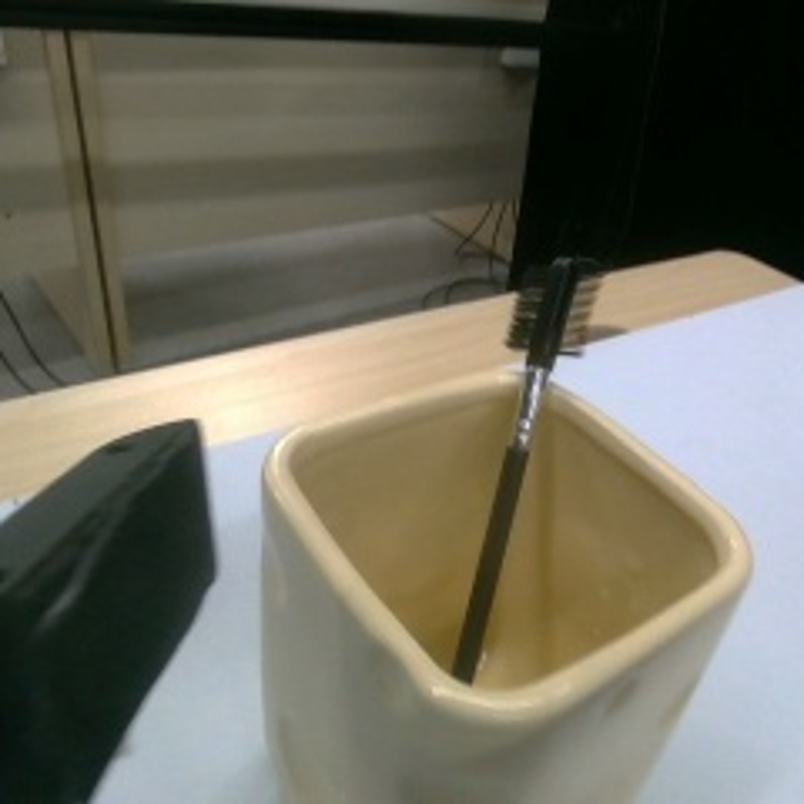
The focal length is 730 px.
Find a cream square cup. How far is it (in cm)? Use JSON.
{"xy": [631, 557], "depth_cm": 17.4}
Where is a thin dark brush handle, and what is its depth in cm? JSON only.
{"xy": [517, 457], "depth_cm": 17.7}
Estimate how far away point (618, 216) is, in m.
1.482
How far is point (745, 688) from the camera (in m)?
0.248
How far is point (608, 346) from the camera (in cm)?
43.5
